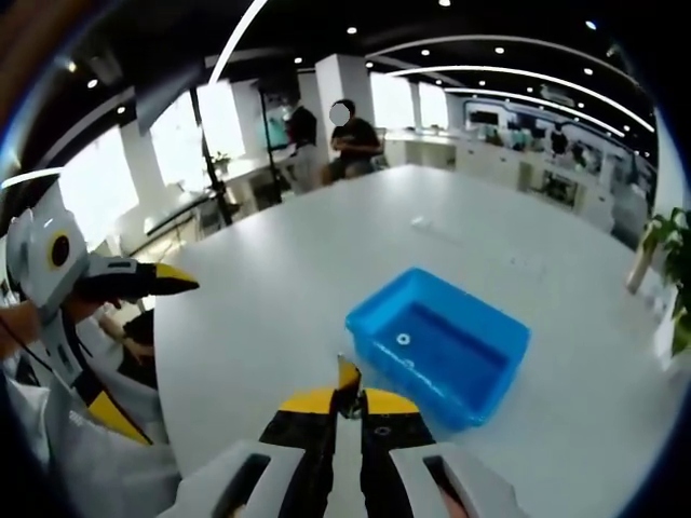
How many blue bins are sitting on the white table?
There is one blue bin on the table.
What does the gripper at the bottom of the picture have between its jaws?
A small metallic piece
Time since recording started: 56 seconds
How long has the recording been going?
56 seconds
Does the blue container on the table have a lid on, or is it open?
The blue container is open at the top.
Range to the surface at (450,244)? A rough figure will do. Reply in plain English.
The distance between the lens and the surface at (450,244) is 416 millimetres.
